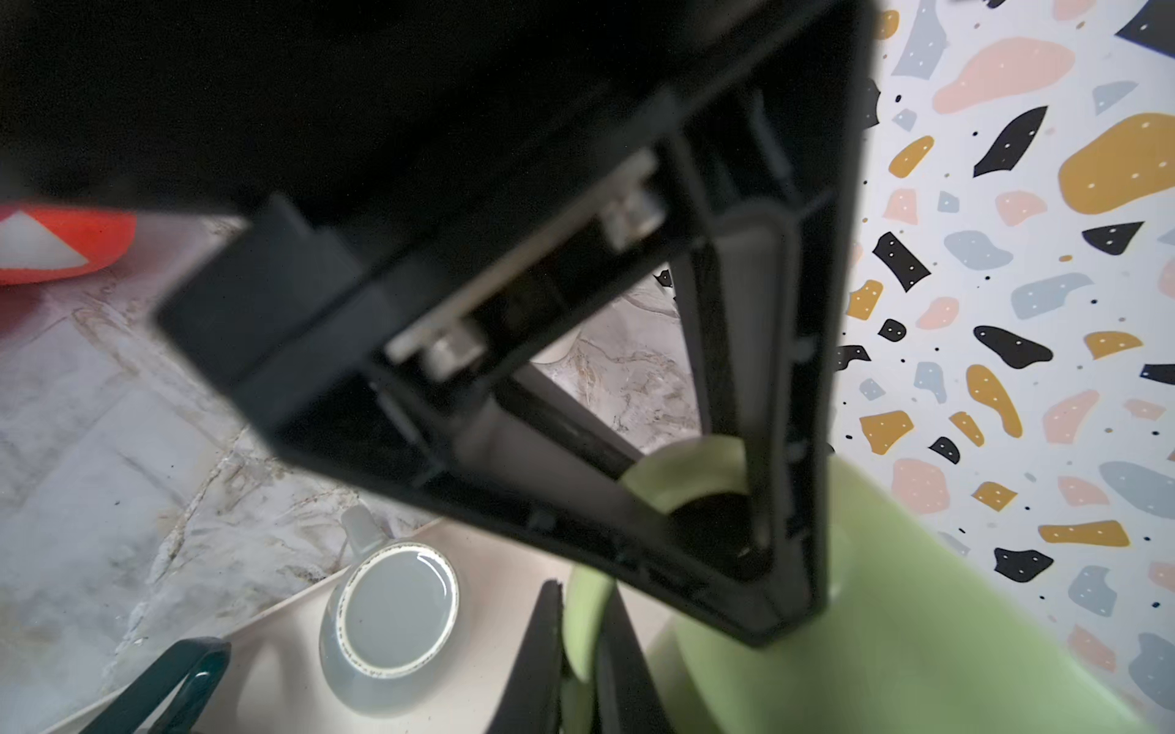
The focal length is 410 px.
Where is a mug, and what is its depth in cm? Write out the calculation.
Pixel: (389, 618)
Endpoints: (327, 603), (455, 627)
Apparent size = sqrt((455 - 327)**2 + (627 - 603)**2) = 130 px
Real size ~ 5.9 cm
Depth = focal length * real size / apparent size = 410 * 5.9 / 130 = 18.6 cm
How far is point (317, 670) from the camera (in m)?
0.245
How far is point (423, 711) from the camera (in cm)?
25.0
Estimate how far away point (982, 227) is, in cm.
34.7
